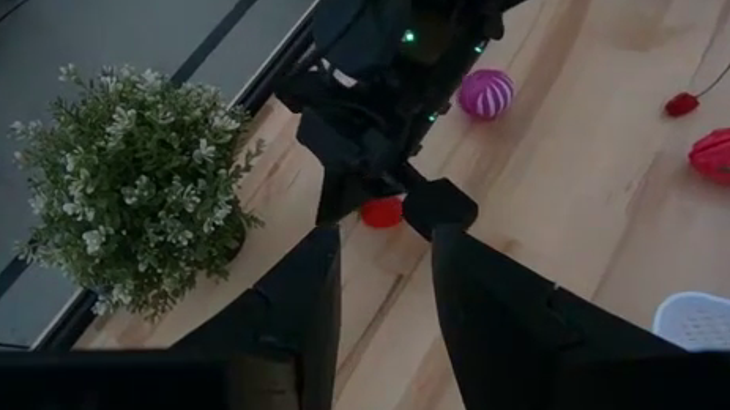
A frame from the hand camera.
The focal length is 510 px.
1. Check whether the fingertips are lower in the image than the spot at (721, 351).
No.
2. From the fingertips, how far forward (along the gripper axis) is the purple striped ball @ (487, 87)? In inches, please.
About 15.1 inches.
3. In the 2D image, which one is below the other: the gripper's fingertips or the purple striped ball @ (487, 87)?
The gripper's fingertips.
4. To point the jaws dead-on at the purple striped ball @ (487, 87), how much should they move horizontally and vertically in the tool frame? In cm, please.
Right 12.9 centimeters, down 4.2 centimeters.
